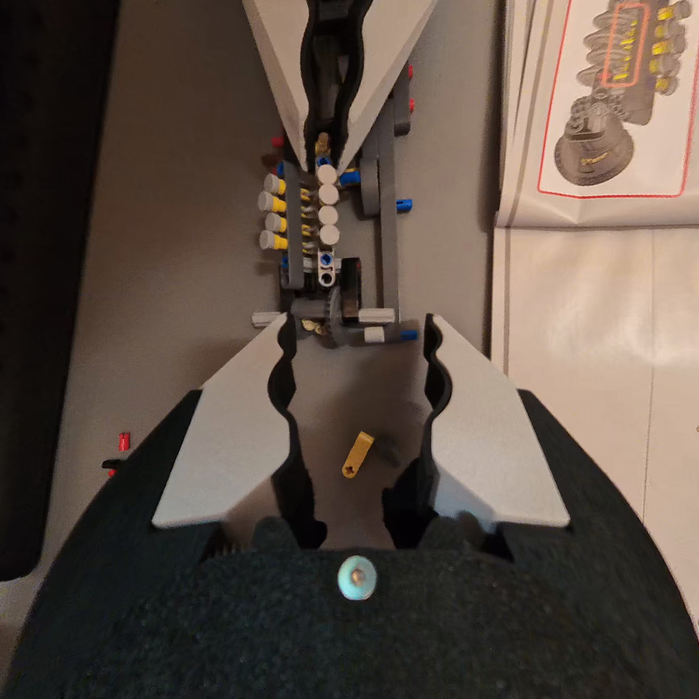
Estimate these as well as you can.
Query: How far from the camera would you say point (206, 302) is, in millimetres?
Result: Estimated at 193mm.
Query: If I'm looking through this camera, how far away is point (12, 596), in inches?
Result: The depth is 9.1in.
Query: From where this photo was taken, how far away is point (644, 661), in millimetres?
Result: That's 43mm.
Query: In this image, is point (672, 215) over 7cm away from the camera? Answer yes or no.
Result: yes
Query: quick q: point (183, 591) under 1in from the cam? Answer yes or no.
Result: no
